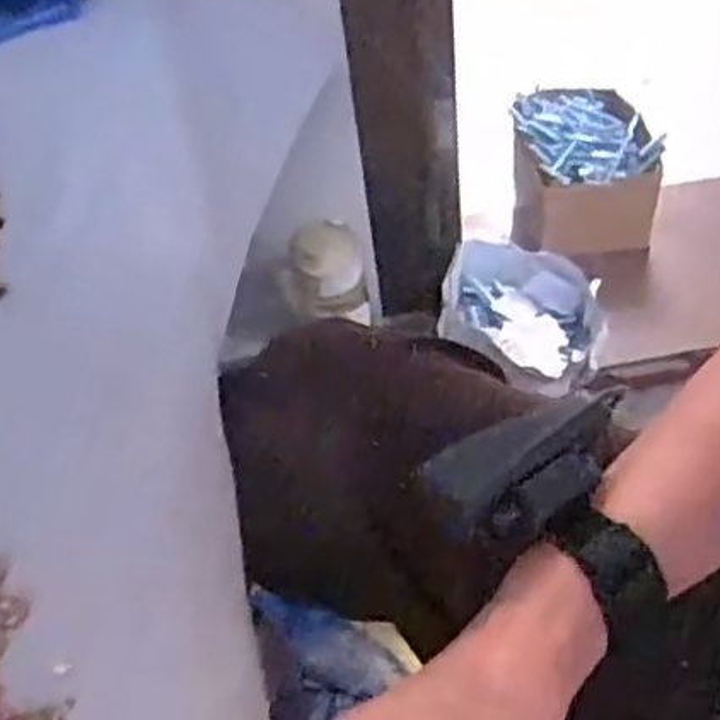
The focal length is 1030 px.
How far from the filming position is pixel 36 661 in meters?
0.43

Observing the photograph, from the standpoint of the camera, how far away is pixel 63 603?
45.5 cm

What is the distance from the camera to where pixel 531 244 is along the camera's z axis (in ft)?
3.99

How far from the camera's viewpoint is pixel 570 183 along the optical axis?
1123mm

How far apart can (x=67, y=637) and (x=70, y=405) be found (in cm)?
13.0

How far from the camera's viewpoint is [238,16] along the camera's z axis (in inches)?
31.39

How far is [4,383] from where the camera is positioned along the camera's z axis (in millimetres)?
530

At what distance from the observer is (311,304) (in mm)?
1023

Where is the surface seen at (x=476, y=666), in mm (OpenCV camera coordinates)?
(38, 97, 318)

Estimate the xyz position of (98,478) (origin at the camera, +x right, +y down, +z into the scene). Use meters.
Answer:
(-0.121, 0.057, 0.503)

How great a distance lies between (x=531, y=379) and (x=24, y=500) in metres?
0.59

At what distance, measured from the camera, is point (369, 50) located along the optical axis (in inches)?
40.66

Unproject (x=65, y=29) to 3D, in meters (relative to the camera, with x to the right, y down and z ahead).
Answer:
(-0.187, -0.213, 0.711)

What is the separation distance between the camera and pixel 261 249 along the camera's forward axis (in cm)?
110.2
